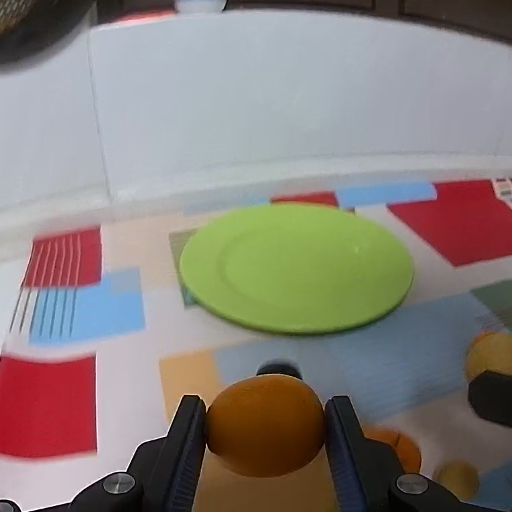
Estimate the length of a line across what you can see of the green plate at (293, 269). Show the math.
True span ≈ 21.3 cm
Edges: (179, 268), (412, 268)
Apparent span = 412 - 179 = 233 px
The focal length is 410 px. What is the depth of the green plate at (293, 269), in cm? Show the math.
Distance = focal length * true span / apparent span = 410 * 21.3 / 233 = 37.5 cm
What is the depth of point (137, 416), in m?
0.258
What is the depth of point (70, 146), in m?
0.398
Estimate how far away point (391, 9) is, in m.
0.449
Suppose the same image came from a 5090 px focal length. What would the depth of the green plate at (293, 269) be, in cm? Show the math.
Distance = focal length * true span / apparent span = 5090 * 21.3 / 233 = 465.3 cm
